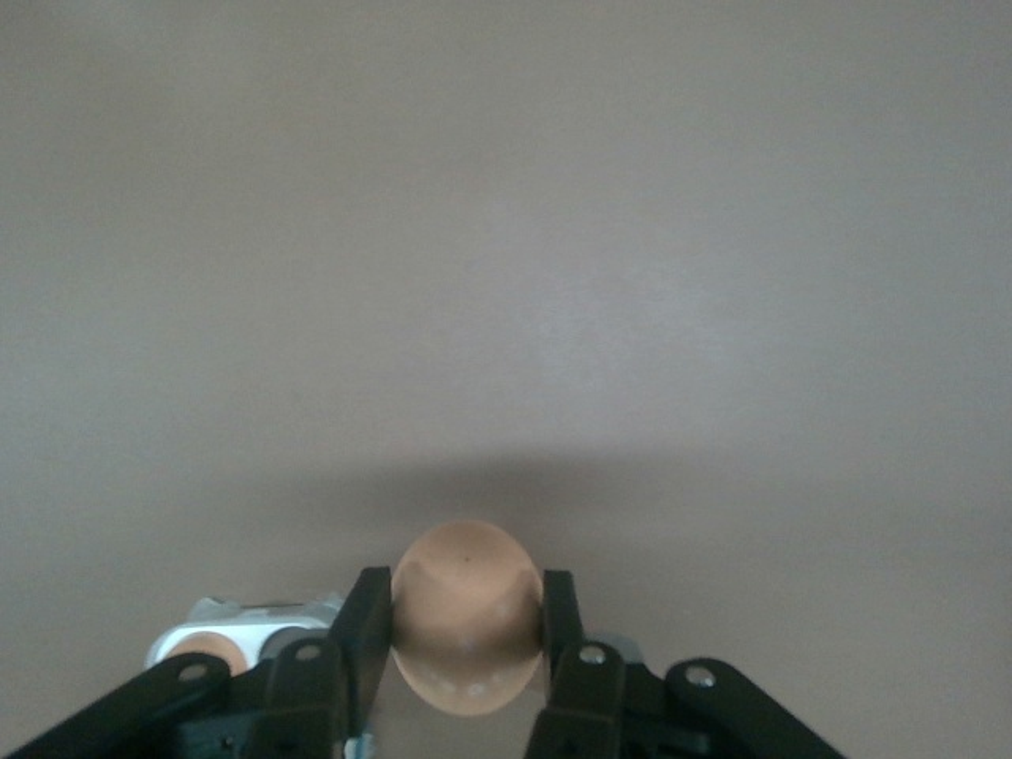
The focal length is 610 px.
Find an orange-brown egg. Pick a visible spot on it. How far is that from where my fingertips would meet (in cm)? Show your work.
Where the fingertips would meet: at (469, 604), depth ~ 16.4 cm
Orange-brown egg: at (465, 577), depth ~ 15.5 cm
Forward = object depth - fingertip depth = 15.5 - 16.4 = -0.9 cm
Right of the fingertips ~ 0.0 cm
Down from the fingertips ~ -1.0 cm
Distance = sqrt(forward**2 + right**2 + down**2) = sqrt((-0.9)**2 + 0.0**2 + (-1.0)**2) = 1.3 cm
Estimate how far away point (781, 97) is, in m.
0.324
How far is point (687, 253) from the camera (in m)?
0.325
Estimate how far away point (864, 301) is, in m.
0.316
